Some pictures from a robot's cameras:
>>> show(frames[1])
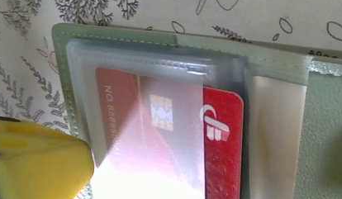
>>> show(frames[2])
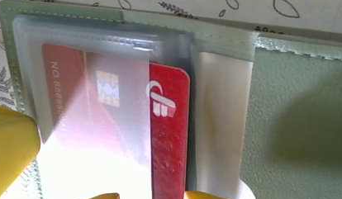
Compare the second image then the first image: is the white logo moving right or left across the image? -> right
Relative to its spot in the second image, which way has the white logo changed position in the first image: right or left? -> right
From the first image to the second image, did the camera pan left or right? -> right
